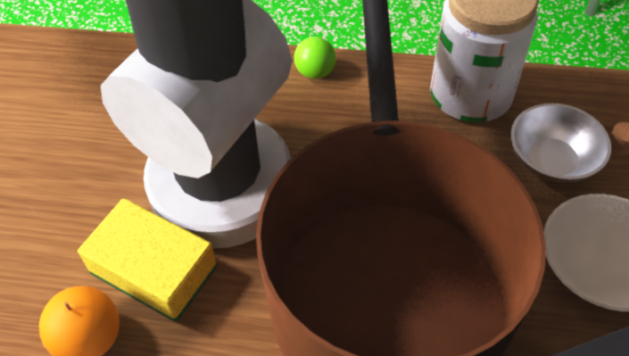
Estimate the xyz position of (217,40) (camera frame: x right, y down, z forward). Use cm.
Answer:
(-6.4, -9.1, 47.1)

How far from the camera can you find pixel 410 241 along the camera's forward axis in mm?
625

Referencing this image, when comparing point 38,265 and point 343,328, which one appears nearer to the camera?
point 343,328

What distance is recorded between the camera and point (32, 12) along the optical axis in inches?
80.55

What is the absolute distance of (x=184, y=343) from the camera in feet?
1.895

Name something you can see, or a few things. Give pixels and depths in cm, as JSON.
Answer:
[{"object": "bowl", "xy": [613, 252], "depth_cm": 61.5}, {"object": "cylinder", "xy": [624, 138], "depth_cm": 66.5}, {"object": "sponge", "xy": [149, 259], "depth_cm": 57.8}, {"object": "jar", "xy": [483, 43], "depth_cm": 61.7}]

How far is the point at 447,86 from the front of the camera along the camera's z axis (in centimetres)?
68.0

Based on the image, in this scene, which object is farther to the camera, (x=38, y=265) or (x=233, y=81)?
(x=38, y=265)

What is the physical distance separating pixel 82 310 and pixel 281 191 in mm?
174

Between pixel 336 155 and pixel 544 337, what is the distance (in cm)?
22.0

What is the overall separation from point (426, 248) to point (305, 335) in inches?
7.58

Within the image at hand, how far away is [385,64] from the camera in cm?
58.4

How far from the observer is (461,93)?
0.673 metres

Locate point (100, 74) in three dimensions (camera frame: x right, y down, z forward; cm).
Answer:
(-22.7, -11.0, 75.5)

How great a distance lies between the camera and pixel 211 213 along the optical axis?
60.8 centimetres

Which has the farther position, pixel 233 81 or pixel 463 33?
pixel 463 33

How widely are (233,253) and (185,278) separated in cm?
6.6

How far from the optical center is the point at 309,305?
1.939ft
